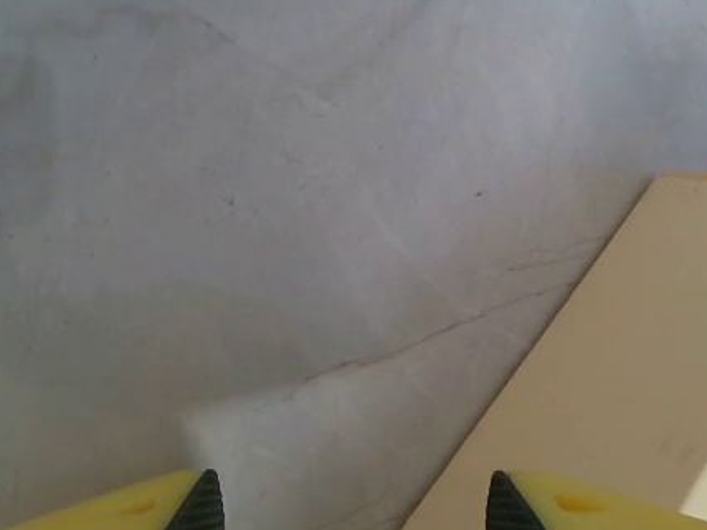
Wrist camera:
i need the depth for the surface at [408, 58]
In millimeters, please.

Roughly 105 mm.

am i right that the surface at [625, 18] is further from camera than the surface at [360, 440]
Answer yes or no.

Yes.

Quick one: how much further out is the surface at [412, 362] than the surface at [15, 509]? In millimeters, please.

Roughly 32 mm.

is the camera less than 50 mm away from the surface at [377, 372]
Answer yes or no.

No.

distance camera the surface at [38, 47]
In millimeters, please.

Roughly 76 mm.

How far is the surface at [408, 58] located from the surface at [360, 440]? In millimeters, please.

Roughly 64 mm.

